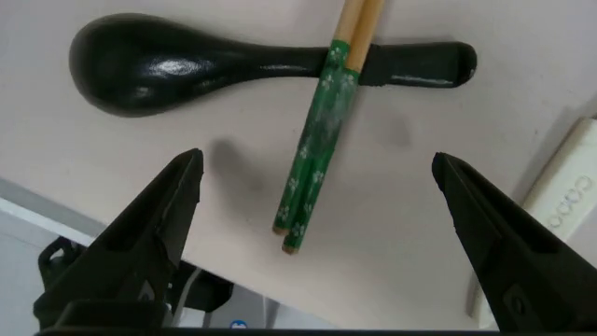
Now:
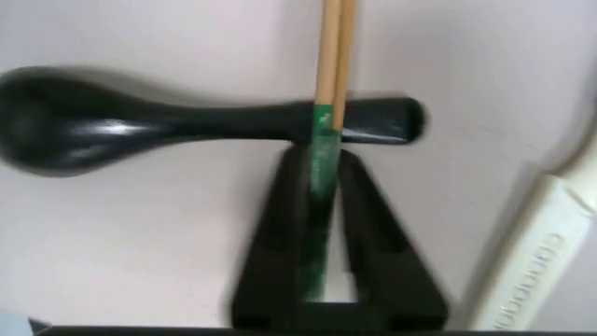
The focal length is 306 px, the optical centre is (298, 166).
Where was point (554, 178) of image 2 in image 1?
[593, 121]
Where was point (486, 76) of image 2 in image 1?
[539, 21]
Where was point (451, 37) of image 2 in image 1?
out of view
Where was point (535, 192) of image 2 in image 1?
[572, 136]
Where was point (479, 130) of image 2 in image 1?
[526, 72]
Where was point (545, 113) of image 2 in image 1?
[590, 63]
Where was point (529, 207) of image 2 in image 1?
[564, 149]
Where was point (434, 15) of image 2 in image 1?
out of view
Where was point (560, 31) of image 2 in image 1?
out of view
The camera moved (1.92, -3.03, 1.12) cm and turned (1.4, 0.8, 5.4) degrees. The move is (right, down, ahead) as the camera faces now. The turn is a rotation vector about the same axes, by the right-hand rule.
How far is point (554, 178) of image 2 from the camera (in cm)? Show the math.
Same point in image 1: (593, 121)
Lens distortion: small
Corrected for the turn = (593, 121) rotated by (-1.4, -0.8, -5.4) degrees = (579, 102)
Shift in y = 102 − 178 = -76 px
Pixels from centre = 102 − 166 = -64 px
Depth = (focal length × move down − pixels from centre × move ahead) ÷ shift = (306 × (-3.03) − (-64) × 1.12) ÷ (-76) = (-927.18 − (-71.68)) ÷ (-76) = -855.5 ÷ (-76) = 11.3 cm
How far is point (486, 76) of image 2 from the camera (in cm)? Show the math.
Same point in image 1: (539, 21)
Lens distortion: small
Corrected for the turn = (539, 21) rotated by (-1.4, -0.8, -5.4) degrees = (515, 10)
Shift in y = 10 − 76 = -66 px
Pixels from centre = 10 − 166 = -156 px
Depth = (focal length × move down − pixels from centre × move ahead) ÷ shift = (306 × (-3.03) − (-156) × 1.12) ÷ (-66) = (-927.18 − (-174.72)) ÷ (-66) = -752.46 ÷ (-66) = 11.4 cm
